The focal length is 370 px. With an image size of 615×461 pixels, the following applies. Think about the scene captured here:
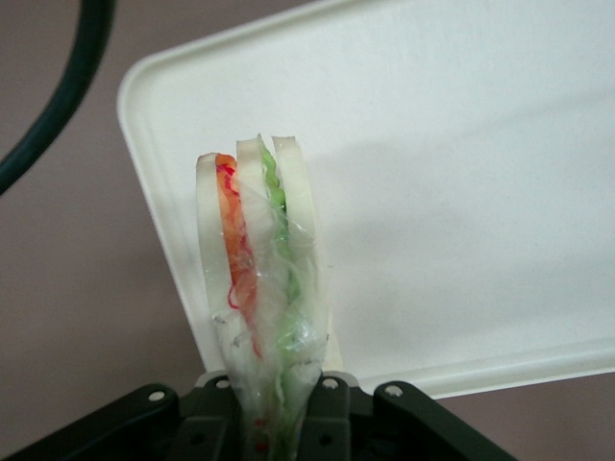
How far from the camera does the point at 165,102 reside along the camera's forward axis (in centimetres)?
24.0

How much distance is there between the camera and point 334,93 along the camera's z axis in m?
0.23

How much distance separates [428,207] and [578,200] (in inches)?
3.61

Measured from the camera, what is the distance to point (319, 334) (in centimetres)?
12.1

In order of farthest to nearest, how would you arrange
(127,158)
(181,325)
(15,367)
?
1. (15,367)
2. (181,325)
3. (127,158)

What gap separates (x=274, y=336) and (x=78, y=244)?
0.23m

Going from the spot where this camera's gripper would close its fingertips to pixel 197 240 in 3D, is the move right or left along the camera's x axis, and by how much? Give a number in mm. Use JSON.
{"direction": "left", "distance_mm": 66}

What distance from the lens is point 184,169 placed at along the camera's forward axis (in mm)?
249

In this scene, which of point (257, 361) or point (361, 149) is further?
point (361, 149)

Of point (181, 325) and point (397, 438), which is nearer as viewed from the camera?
point (397, 438)

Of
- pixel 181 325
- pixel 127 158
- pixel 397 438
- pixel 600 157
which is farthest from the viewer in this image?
pixel 181 325

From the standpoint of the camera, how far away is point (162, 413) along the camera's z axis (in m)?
0.11

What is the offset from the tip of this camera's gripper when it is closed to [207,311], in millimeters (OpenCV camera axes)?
(-62, 3, 105)

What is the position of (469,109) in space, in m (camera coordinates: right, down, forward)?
(0.096, -0.076, 0.224)

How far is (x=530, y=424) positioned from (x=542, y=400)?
2.2cm

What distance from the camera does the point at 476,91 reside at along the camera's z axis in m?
0.22

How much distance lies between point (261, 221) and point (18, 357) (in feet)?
0.98

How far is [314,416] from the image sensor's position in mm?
96

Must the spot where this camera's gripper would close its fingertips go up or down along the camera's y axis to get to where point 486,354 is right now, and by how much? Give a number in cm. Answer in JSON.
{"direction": "down", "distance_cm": 3.1}

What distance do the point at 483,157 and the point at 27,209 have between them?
0.32 metres

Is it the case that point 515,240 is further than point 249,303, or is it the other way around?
point 515,240

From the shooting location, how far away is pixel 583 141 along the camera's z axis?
0.22 m

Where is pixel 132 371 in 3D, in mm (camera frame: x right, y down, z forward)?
(-142, 108, 295)

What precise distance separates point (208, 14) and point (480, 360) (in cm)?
29.0

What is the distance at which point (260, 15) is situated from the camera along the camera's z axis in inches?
8.86

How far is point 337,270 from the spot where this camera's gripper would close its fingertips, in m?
0.10

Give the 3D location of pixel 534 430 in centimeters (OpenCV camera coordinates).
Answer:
(16.3, 14.2, 26.9)
